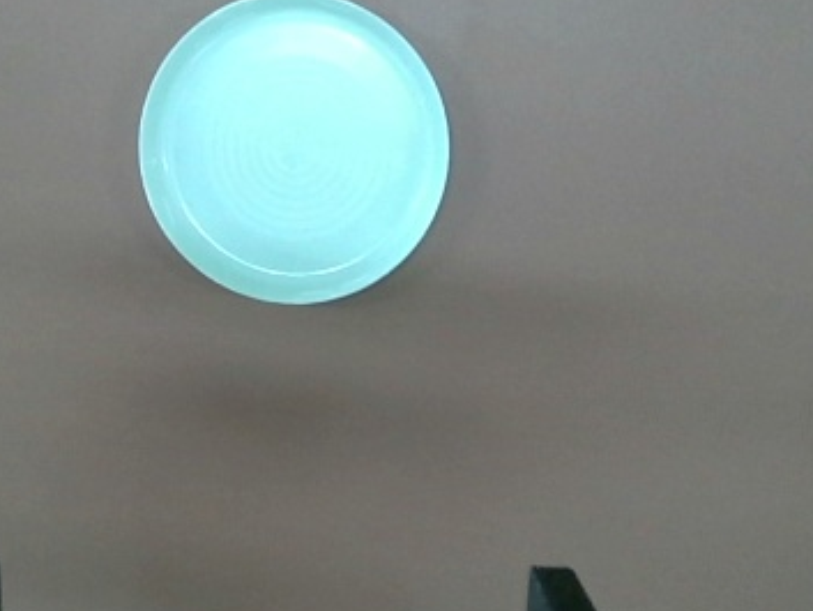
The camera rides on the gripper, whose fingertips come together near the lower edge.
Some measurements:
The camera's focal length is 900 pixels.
In a straight line, how far is the plate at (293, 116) from the fingertips (cm)?
40.2 centimeters
